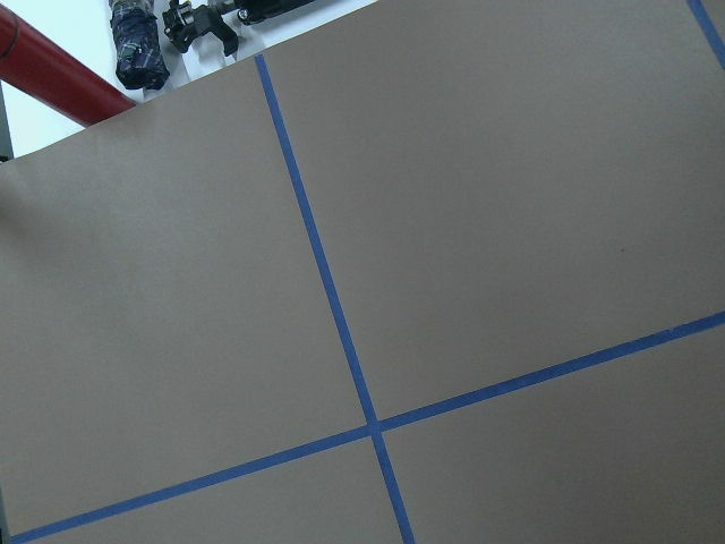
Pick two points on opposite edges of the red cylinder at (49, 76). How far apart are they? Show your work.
True size ≈ 5.7 cm
Opposite edges: (35, 97), (67, 54)
Size in the image = √((67 − 35)² + (97 − 54)²) = 54 px
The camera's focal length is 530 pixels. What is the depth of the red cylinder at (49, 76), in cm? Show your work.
Depth = focal length × true size / size in the image = 530 × 5.7 / 54 = 55.9 cm
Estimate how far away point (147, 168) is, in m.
0.564
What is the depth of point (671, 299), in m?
0.446
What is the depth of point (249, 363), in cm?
51.3
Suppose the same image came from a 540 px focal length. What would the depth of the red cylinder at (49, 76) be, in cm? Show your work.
Depth = focal length × true size / size in the image = 540 × 5.7 / 54 = 57.0 cm
